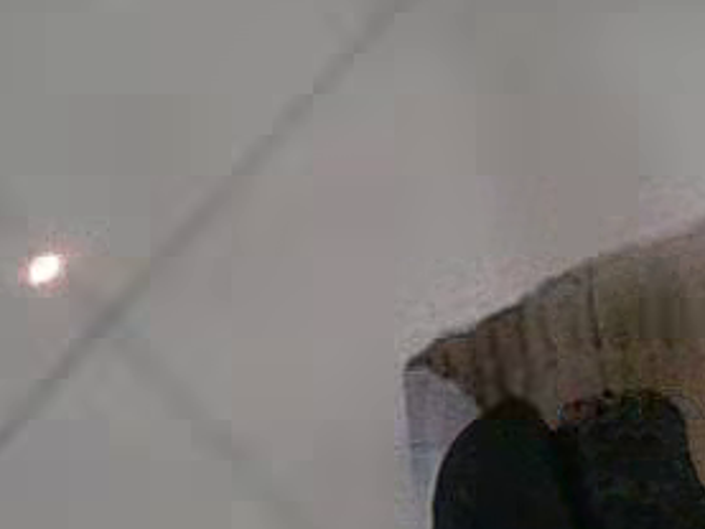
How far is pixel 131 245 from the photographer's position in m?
0.735

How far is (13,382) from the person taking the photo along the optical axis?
0.746 meters

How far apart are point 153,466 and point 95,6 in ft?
1.167

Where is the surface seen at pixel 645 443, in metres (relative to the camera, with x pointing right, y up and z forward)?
(0.023, -0.014, 0.078)

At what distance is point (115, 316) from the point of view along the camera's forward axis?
0.721m

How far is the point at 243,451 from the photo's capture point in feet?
2.136

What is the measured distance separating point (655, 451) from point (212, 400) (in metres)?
0.607

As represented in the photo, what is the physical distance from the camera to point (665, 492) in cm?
7.3

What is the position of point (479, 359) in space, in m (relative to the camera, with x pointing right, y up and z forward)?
(0.014, -0.010, 0.112)

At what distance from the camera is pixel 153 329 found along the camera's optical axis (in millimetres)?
703

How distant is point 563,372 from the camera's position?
0.105m

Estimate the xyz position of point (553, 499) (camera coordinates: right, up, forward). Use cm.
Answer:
(1.4, -1.7, 7.2)

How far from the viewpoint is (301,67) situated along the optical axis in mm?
722

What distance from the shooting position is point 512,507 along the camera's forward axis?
0.242 ft
